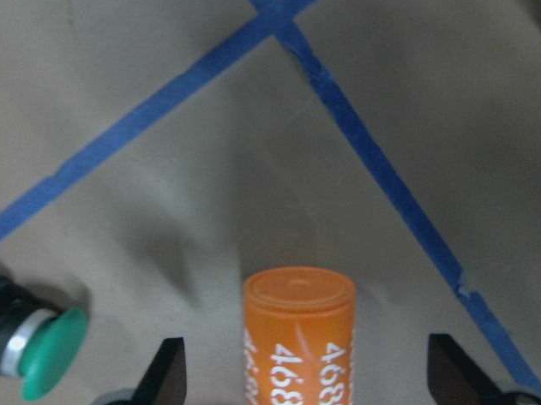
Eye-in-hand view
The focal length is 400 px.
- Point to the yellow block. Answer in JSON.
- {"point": null}
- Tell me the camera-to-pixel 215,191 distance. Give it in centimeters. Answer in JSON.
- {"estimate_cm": 18.2}
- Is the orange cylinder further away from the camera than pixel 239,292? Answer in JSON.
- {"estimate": false}
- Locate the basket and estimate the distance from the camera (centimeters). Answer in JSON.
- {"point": null, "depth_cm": null}
